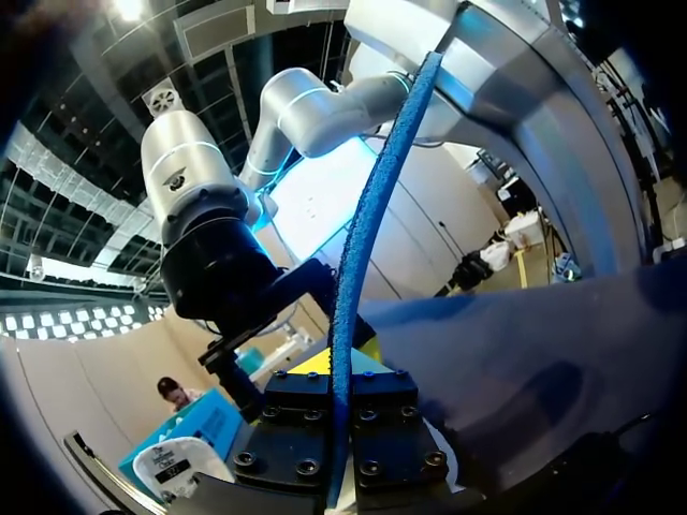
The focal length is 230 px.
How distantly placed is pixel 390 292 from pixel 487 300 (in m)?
1.940

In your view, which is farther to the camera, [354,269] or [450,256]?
[450,256]

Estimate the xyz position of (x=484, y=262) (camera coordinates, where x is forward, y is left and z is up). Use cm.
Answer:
(191.1, -139.7, 0.4)

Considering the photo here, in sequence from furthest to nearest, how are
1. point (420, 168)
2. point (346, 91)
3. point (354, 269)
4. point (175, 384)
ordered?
point (420, 168) → point (175, 384) → point (346, 91) → point (354, 269)

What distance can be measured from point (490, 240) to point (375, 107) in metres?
2.584

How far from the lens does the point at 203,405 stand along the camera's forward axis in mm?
441

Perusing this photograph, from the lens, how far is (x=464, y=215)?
7.584 ft

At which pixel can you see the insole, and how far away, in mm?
(370, 215), 68 mm

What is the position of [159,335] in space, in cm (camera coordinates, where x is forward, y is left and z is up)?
(196.7, 218.9, -87.0)

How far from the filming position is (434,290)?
226.0cm

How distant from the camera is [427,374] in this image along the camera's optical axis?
27.3 cm

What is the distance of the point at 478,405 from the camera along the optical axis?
163 mm

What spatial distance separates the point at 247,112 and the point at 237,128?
1.366 feet

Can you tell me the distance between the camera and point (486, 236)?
2318 millimetres

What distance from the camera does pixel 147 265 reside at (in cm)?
436.2

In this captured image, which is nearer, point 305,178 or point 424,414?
point 424,414

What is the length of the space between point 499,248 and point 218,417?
7.923 feet

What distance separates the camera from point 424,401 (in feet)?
0.744
